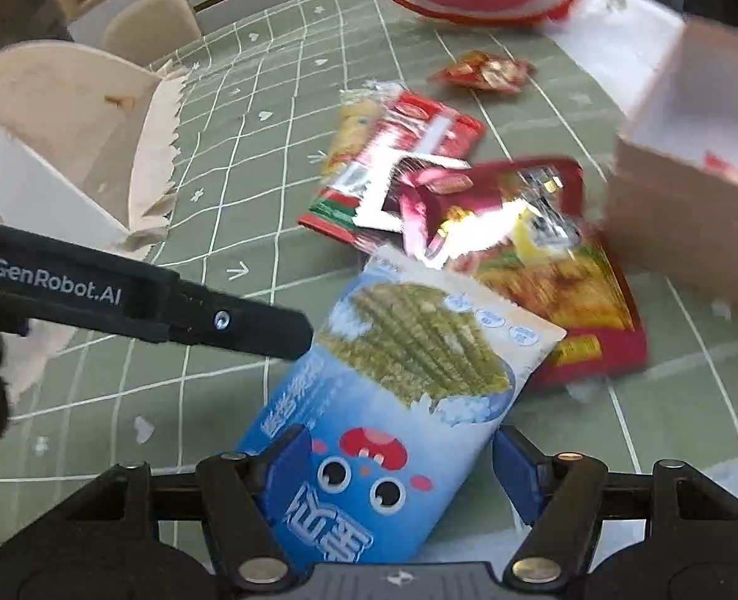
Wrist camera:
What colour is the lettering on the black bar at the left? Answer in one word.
White
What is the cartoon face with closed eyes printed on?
A snack bag, but its eyes are open.
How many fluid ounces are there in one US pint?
16 fluid ounces
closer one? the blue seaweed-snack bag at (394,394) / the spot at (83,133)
blue seaweed-snack bag
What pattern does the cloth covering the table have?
It has a grid of pale lines with small hearts and arrows.
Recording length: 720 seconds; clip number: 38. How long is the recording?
The recording is 720 seconds long.
